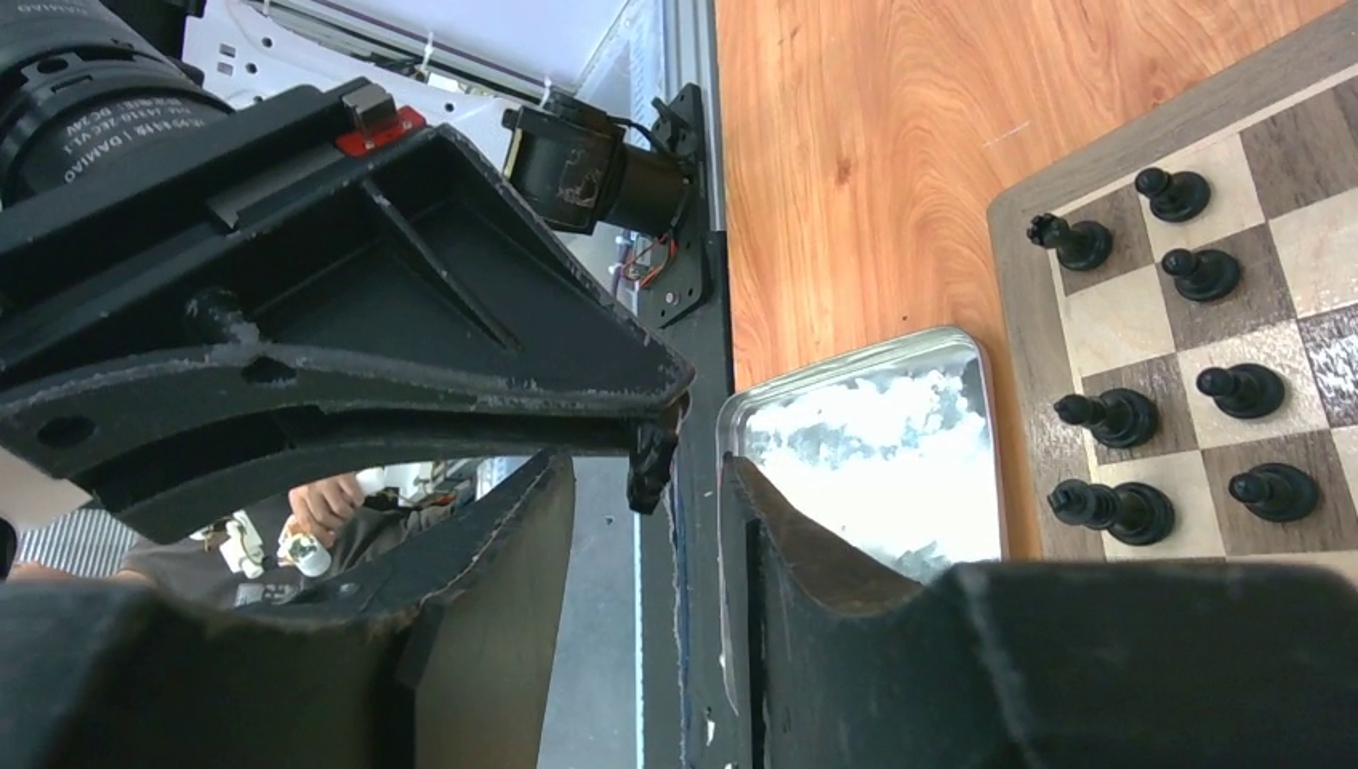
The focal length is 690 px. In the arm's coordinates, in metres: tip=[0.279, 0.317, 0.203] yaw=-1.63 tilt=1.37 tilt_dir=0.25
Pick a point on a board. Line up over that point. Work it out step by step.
Board: pixel (1256, 128)
Where the gripper would land: (1056, 517)
Error right in the image ≈ 0.082 m
Error up in the image ≈ 0.104 m
Image right, in the arm's axes = (cos(yaw), sin(yaw)) = (cos(-1.63), sin(-1.63)) = (-0.059, -0.998)
Image up, in the arm's axes = (-sin(yaw), cos(yaw)) = (0.998, -0.059)
Move = error right * image right + error up * image up = 0.082 * (-0.059, -0.998) + 0.104 * (0.998, -0.059) = (0.099, -0.088) m
Target = tip + move = (0.279, 0.317) + (0.099, -0.088) = (0.378, 0.229) m
Distance to move = sqrt(0.099^2 + (-0.088)^2) = 0.132 m
Lined up to begin with (within 0.02 m)? 0.132 >= 0.02, so no
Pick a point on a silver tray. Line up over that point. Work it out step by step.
Silver tray: pixel (865, 433)
Where the gripper would land: (1056, 517)
Error right in the image ≈ -0.099 m
Error up in the image ≈ 0.054 m
Image right, in the arm's axes = (cos(yaw), sin(yaw)) = (cos(-1.63), sin(-1.63)) = (-0.059, -0.998)
Image up, in the arm's axes = (-sin(yaw), cos(yaw)) = (0.998, -0.059)
Move = error right * image right + error up * image up = -0.099 * (-0.059, -0.998) + 0.054 * (0.998, -0.059) = (0.060, 0.096) m
Target = tip + move = (0.279, 0.317) + (0.060, 0.096) = (0.339, 0.413) m
Distance to move = sqrt(0.060^2 + 0.096^2) = 0.113 m
Lined up to begin with (within 0.02 m)? 0.113 >= 0.02, so no
